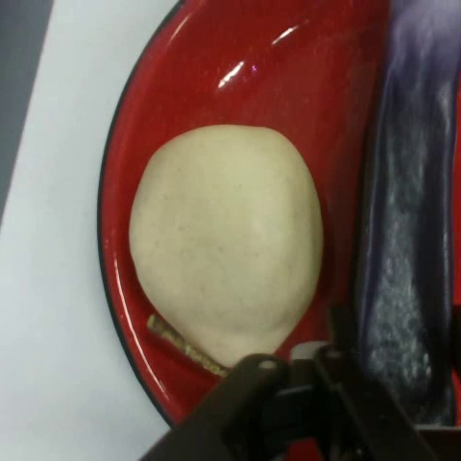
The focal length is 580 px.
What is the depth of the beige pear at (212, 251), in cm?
21.1
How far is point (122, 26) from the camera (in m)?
0.266
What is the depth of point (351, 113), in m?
0.246
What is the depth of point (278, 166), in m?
0.201
